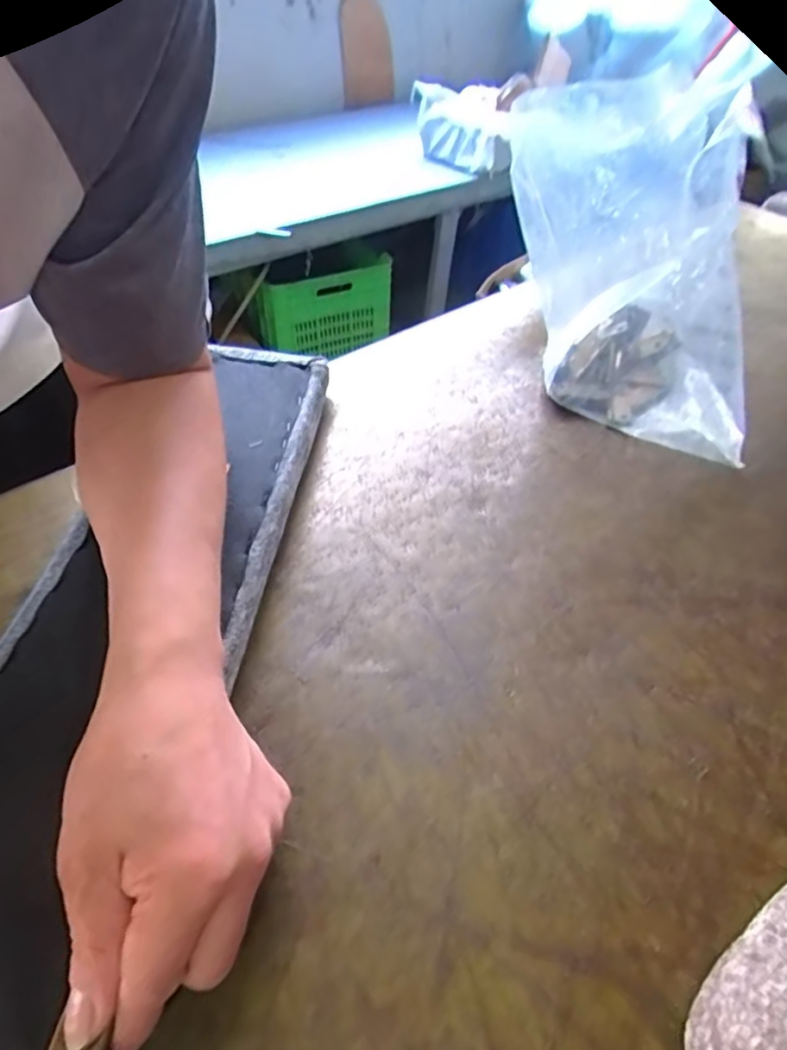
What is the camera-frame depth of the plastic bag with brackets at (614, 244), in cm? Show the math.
Edge pixels: (668, 70), (666, 447)
Real size parallel to the image plane ≈ 31.2 cm
Size in pixels = √((668 - 666)² + (447 - 70)²) = 377 px
Focal length ≈ 580 px
Depth = focal length · real size / size in pixels = 580 · 31.2 / 377 = 48.0 cm
